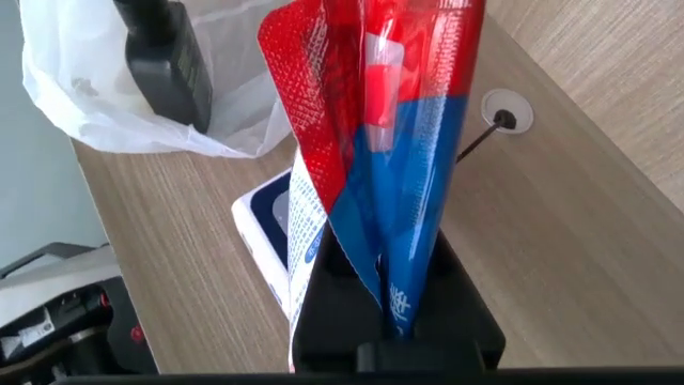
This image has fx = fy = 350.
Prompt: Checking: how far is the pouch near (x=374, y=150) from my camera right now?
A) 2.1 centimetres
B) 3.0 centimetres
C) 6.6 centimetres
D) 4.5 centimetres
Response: C) 6.6 centimetres

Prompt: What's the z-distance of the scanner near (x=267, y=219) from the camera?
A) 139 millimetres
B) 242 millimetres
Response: B) 242 millimetres

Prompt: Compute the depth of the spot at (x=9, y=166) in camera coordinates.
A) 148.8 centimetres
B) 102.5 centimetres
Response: B) 102.5 centimetres

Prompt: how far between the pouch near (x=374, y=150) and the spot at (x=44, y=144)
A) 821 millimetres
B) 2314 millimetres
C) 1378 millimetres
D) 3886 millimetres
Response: C) 1378 millimetres

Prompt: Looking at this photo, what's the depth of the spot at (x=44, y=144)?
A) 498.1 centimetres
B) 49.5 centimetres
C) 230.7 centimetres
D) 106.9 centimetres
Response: D) 106.9 centimetres

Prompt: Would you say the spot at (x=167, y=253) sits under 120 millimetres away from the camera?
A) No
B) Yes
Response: A) No

